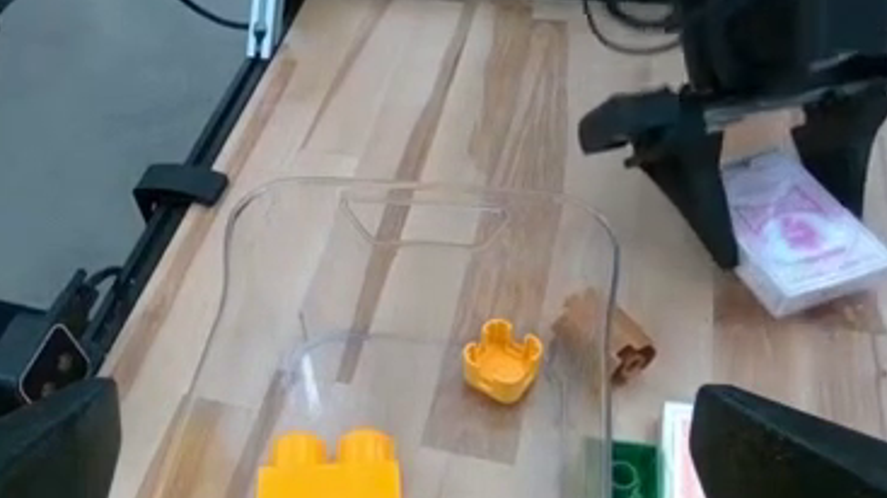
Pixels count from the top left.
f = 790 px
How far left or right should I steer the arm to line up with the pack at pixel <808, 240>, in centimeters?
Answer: 23.5 to the right
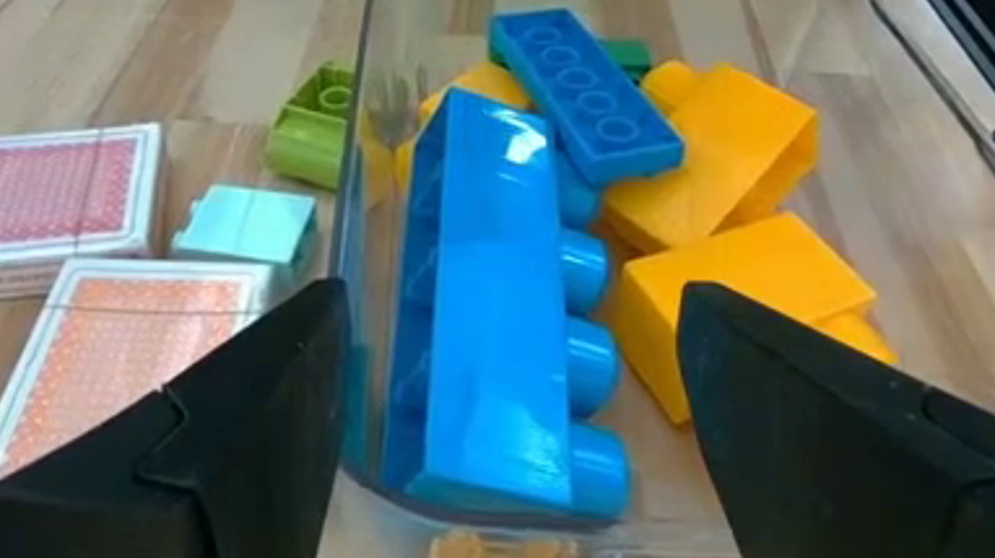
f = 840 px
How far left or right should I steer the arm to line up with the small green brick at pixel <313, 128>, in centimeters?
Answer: 6.2 to the left
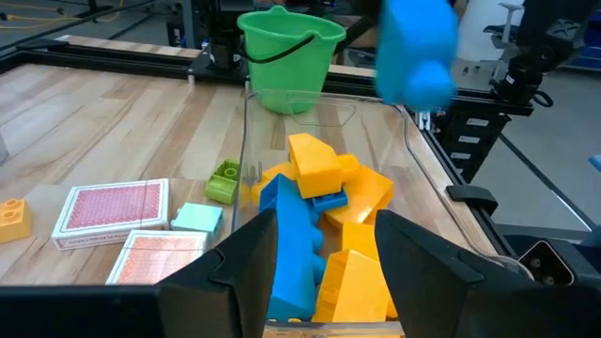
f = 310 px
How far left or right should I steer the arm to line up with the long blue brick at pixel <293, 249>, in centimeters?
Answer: 1.8 to the left
